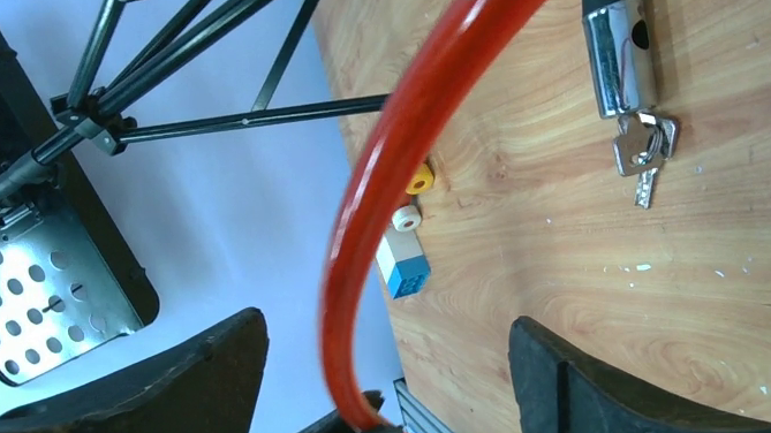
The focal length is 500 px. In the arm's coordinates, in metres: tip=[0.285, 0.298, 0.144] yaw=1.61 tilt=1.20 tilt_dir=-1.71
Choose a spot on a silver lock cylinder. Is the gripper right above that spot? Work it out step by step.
Silver lock cylinder: pixel (617, 28)
Spot straight below the gripper: (710, 221)
Error right in the image ≈ -0.053 m
Error up in the image ≈ 0.057 m
Image right, in the arm's axes = (cos(yaw), sin(yaw)) = (cos(1.61), sin(1.61)) = (-0.039, 0.999)
Image up, in the arm's axes = (-sin(yaw), cos(yaw)) = (-0.999, -0.039)
Move = error right × image right + error up × image up = -0.053 × (-0.039, 0.999) + 0.057 × (-0.999, -0.039) = (-0.055, -0.055) m
Goal = tip + move = (0.285, 0.298) + (-0.055, -0.055) = (0.230, 0.243) m
Distance to move = √((-0.055)² + (-0.055)²) = 0.078 m
Lined up (within 0.02 m)? 0.078 ≥ 0.02, so no
